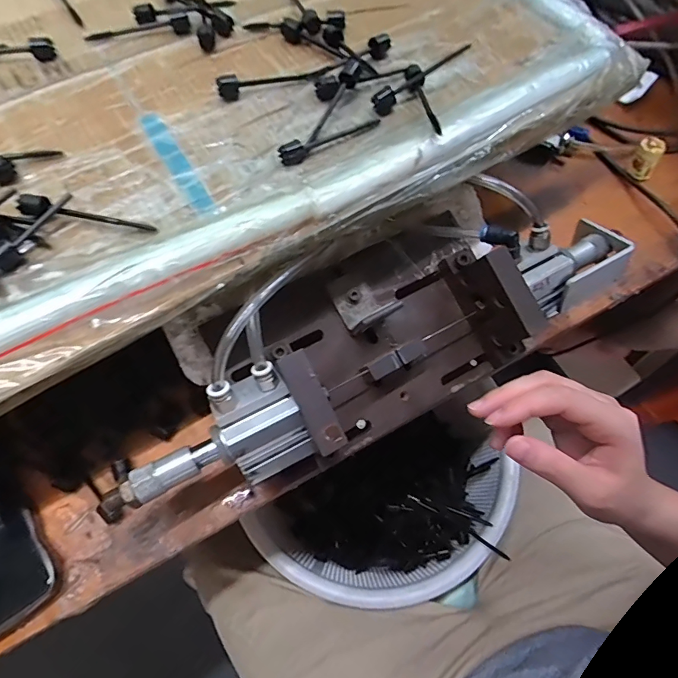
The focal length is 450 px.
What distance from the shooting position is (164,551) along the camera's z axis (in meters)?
0.35

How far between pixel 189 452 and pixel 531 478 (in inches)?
15.85

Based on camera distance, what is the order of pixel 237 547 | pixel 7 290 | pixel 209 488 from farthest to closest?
pixel 237 547 → pixel 209 488 → pixel 7 290

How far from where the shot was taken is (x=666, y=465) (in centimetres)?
104.7

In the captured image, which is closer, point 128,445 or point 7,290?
point 7,290

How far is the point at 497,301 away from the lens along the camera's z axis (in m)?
0.35

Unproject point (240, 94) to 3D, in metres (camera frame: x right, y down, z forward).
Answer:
(-0.079, -0.195, 0.357)

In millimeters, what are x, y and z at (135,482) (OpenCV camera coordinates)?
(-134, 95, 295)

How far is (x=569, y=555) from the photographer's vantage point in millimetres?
484

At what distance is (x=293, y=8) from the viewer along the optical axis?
1.340 feet

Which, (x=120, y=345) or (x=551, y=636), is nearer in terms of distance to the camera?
(x=120, y=345)

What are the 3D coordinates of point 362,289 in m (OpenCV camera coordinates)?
(0.020, -0.042, 0.382)

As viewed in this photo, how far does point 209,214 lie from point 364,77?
0.561ft

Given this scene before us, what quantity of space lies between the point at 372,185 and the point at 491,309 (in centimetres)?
13.9

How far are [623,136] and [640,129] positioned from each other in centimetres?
2.4

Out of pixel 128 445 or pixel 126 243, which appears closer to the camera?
pixel 126 243

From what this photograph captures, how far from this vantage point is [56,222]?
299 millimetres

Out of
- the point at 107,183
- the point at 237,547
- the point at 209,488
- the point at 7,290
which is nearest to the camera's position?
the point at 7,290

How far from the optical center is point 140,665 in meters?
0.97

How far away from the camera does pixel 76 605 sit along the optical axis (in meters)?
0.33

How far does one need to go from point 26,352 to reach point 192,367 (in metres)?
0.13

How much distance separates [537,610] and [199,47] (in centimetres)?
61.7

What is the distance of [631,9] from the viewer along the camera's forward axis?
0.63m
